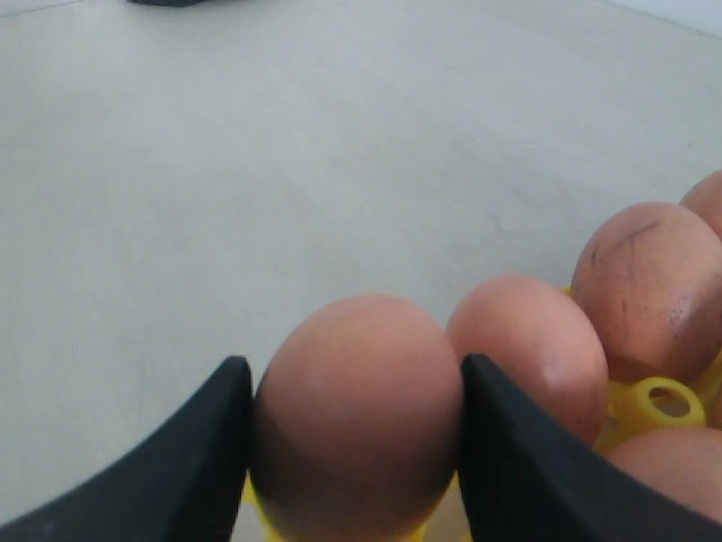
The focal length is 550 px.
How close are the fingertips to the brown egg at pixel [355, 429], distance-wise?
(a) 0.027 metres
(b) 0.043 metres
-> a
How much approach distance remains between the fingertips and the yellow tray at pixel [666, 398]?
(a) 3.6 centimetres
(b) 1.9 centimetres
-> b
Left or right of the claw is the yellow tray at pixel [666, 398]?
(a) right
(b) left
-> a
